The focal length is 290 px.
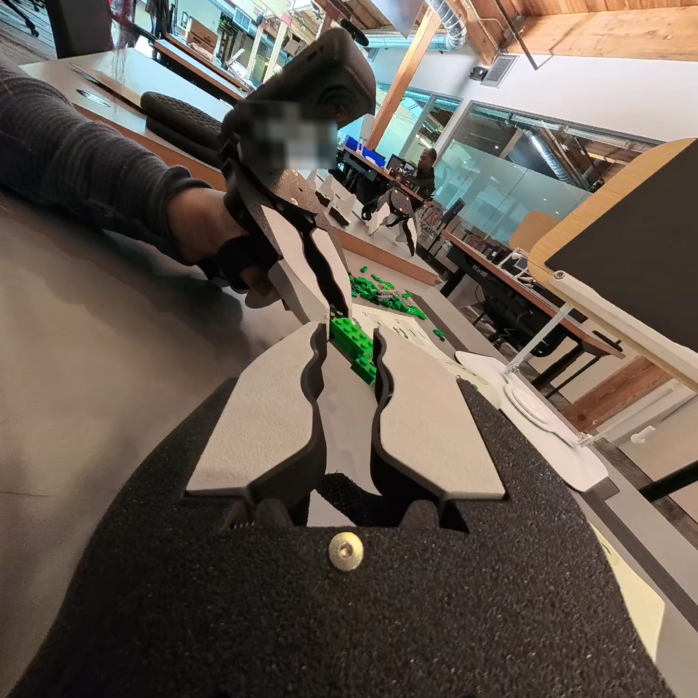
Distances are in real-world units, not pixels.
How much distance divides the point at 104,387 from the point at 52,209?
0.19 m

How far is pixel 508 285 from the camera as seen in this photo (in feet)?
5.80

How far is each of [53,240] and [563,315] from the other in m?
0.56

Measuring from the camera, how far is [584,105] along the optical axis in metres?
3.49

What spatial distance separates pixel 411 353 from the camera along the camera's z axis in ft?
0.35

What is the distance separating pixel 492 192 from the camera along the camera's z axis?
4418mm

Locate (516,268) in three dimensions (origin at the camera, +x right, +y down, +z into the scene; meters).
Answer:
(1.078, -0.518, 1.885)

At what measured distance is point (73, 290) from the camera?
0.600 ft

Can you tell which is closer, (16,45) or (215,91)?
(215,91)

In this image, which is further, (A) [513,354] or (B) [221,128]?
(A) [513,354]

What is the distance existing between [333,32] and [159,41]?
2.84 meters

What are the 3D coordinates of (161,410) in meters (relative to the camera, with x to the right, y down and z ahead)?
(-0.099, 0.033, 0.155)

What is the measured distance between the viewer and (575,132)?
3.60 metres

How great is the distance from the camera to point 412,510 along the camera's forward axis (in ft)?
0.19

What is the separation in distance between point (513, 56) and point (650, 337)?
6.23 m

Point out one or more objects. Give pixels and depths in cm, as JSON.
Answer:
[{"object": "seated person", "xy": [425, 173], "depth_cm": 340.3}, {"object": "sleeve", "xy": [75, 158], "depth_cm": 20.5}]

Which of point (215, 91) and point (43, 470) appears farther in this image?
point (215, 91)

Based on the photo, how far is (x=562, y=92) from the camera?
370.9cm
